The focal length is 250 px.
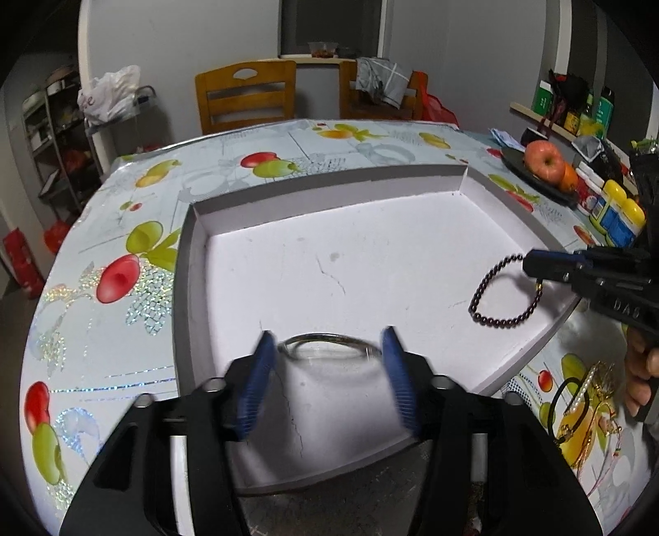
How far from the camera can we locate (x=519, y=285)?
0.568 feet

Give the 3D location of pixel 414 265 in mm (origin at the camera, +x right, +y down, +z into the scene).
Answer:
(64, -5, 183)

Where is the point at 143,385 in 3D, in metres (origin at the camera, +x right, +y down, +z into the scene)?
(-0.111, 0.067, 0.111)

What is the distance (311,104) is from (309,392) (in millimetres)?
1249

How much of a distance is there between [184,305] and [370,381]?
0.354 ft

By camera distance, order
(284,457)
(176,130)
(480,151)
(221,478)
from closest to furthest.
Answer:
1. (221,478)
2. (284,457)
3. (480,151)
4. (176,130)

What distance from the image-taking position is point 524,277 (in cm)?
18.0

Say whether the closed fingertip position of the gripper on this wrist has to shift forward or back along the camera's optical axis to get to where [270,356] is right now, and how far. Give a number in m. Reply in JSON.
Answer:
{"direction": "back", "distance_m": 0.028}

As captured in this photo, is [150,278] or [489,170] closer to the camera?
[150,278]

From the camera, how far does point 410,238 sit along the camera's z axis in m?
0.204

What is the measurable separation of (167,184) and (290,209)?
0.197 m

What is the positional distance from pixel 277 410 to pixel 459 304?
0.443 ft

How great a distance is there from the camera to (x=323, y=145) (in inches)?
13.64

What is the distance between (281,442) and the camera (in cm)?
10.0

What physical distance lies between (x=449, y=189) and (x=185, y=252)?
273mm

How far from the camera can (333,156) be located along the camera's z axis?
319 mm

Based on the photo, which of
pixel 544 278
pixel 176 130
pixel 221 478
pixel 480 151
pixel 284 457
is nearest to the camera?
pixel 221 478

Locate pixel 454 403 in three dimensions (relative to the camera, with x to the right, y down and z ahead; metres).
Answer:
(0.037, 0.040, 0.062)

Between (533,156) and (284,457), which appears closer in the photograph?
(284,457)

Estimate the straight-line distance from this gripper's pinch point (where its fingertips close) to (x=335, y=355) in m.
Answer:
0.011

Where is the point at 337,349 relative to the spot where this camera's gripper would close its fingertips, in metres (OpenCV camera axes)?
(0.004, 0.008, 0.005)

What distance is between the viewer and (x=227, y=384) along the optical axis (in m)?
0.073

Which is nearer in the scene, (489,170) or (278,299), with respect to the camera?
(278,299)

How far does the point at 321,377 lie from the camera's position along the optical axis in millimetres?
124

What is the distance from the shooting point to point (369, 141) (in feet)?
1.226

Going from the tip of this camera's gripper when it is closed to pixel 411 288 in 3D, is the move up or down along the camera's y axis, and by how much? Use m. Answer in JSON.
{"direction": "up", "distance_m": 0.024}

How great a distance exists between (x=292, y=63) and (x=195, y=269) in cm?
100.6
